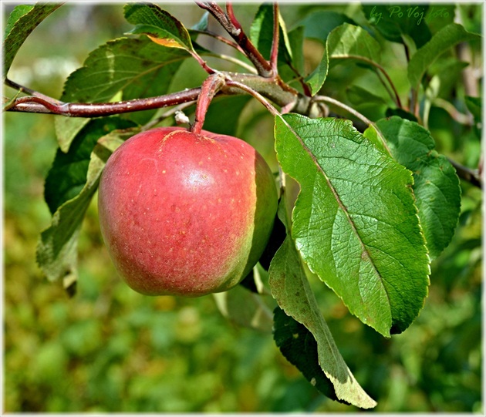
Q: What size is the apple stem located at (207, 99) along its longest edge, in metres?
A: 0.028 m
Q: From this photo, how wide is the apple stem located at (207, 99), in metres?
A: 0.006 m
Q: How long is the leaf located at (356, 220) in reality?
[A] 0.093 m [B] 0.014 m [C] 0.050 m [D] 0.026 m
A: A
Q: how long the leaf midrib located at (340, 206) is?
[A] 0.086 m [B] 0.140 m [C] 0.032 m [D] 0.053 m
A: A
